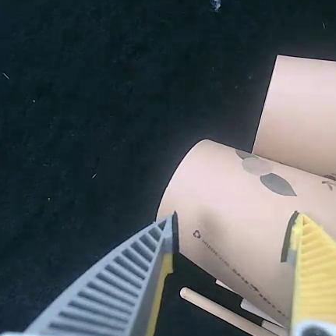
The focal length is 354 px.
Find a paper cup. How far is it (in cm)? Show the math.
Position in the image: (324, 198)
Opposite edges: (262, 310), (304, 171)
Span in pixels = √((304 − 262)² + (310 − 171)²) = 145 px
Actual span ≈ 5.9 cm
Distance = focal length × actual span ÷ span in pixels = 354 × 5.9 ÷ 145 = 14.4 cm
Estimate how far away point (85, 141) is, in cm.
20.2
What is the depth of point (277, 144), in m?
0.165
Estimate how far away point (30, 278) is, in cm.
18.5
